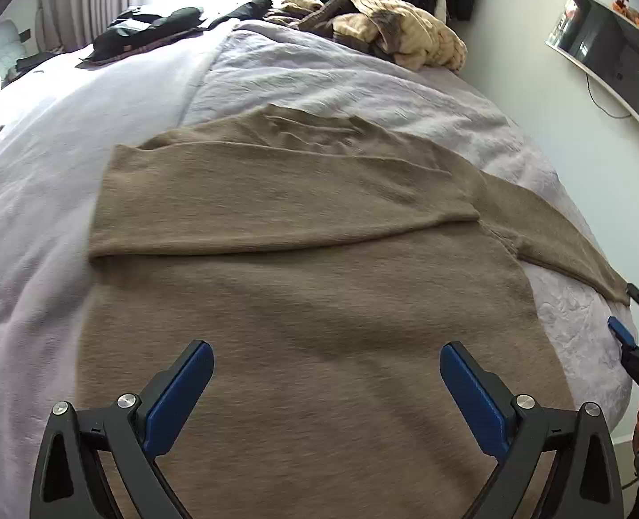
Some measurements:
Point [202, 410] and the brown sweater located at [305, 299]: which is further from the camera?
brown sweater located at [305, 299]

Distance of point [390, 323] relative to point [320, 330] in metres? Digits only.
0.051

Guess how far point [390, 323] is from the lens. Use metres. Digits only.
0.186

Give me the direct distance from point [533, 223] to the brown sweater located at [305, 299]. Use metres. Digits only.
0.315

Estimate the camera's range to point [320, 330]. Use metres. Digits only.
0.177

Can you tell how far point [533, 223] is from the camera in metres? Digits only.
0.278

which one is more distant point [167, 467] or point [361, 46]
point [361, 46]

